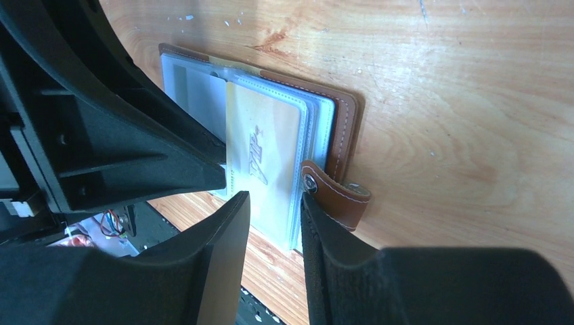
1. Tell me the distance between the spot at pixel (218, 116) and the spot at pixel (306, 58). (in cm)
approx 7.1 cm
2. please estimate depth for the spot at pixel (306, 58)
(in cm)
13.7 cm or so.
3. Which sits in front relative to the camera, the spot at pixel (218, 116) or the spot at pixel (407, 197)?
Should be the spot at pixel (407, 197).
4. Is the spot at pixel (459, 32) nearer the camera than the spot at pixel (206, 258) is? Yes or no?
no
5. For this image, determine the depth of the spot at pixel (143, 79). (in cm)
I'd say 16.3 cm.
6. camera to the spot at pixel (134, 75) distance pls
(in cm)
Roughly 15.9 cm from the viewpoint.
7. I'd like to know the distance between the spot at pixel (206, 258) and the spot at pixel (134, 75). (in cm)
Estimated: 12.9 cm.
